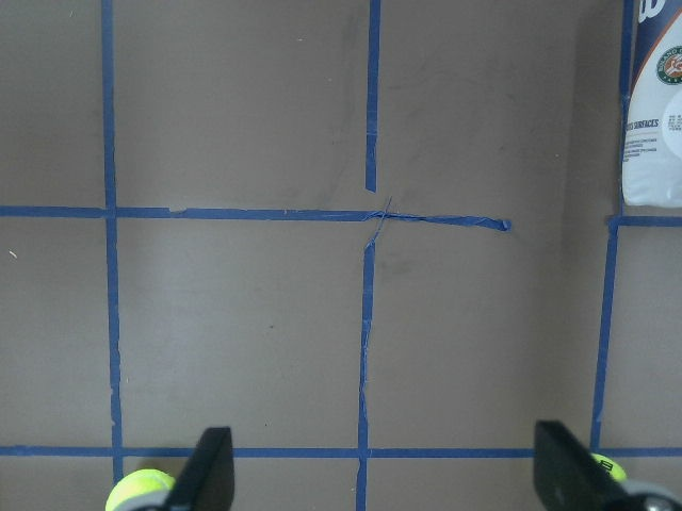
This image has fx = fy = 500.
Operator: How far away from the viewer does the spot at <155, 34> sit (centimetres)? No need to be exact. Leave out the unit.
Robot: 44
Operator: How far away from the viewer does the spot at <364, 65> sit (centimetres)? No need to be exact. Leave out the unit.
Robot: 45
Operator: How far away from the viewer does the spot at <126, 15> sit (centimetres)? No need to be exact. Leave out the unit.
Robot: 44
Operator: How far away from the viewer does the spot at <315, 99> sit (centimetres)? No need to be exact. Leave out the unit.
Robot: 46
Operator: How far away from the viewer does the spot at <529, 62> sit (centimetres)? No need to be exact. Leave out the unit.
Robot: 46
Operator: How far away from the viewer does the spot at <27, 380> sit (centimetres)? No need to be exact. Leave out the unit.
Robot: 48
